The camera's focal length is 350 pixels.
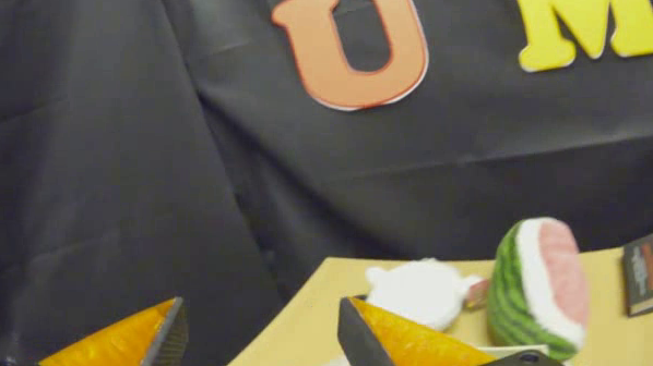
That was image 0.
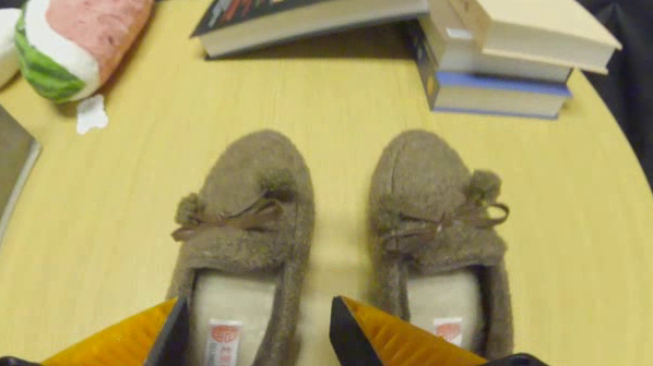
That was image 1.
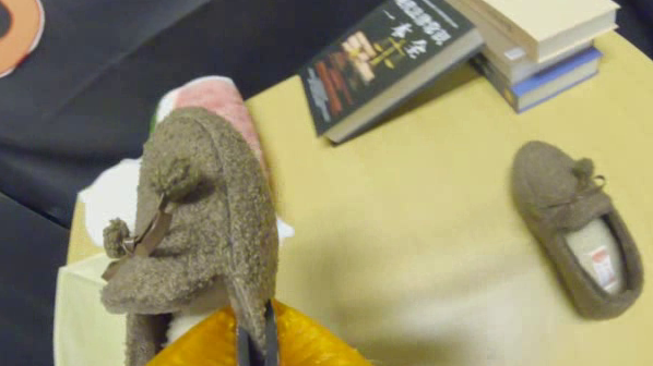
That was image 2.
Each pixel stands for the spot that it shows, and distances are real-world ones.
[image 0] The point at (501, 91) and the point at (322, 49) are 398 mm apart.
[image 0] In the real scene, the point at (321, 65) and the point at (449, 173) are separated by 386 mm, point to point.
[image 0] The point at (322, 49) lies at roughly 725 mm from the camera.
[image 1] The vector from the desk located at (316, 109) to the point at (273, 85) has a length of 61 mm.
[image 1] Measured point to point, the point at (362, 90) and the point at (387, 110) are 42 mm apart.
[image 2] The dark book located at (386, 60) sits 445 mm from the camera.
